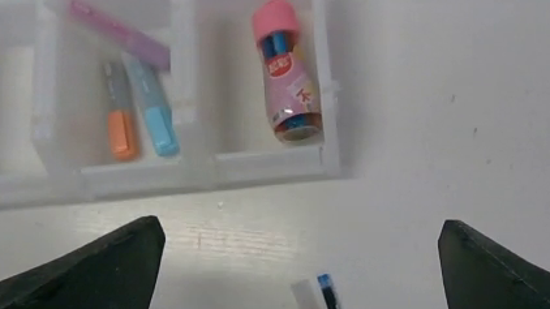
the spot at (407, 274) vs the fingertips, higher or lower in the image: Lower
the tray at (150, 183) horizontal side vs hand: Left
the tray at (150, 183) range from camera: 447 mm
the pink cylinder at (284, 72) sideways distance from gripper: 25 mm left
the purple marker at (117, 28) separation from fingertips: 381 mm
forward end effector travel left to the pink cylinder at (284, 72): 264 mm
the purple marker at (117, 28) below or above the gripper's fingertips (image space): Above
